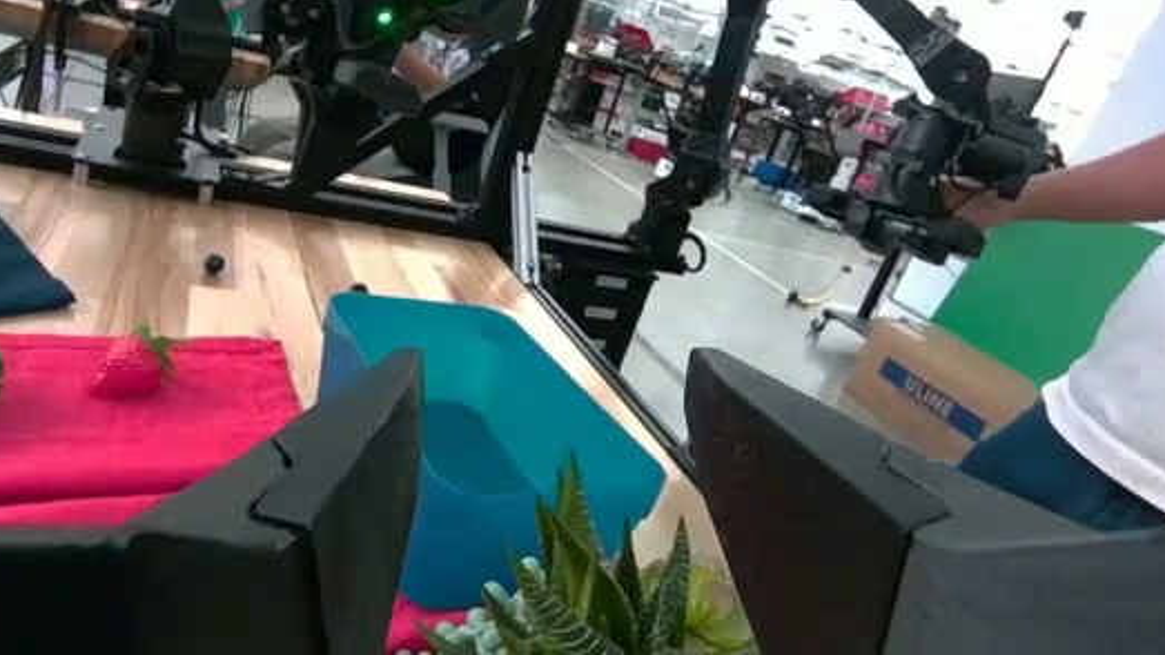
**To put the strawberry @ (134, 368) at the image centre by turning the camera, should the camera turn right or left?**
left

**With x growing to the right, is centre_x minus the red cloth @ (56, 457)'s x greater than zero?**
yes

**Would cropping away the left half of this picture keep the part of the red cloth @ (56, 457) in view?**
no

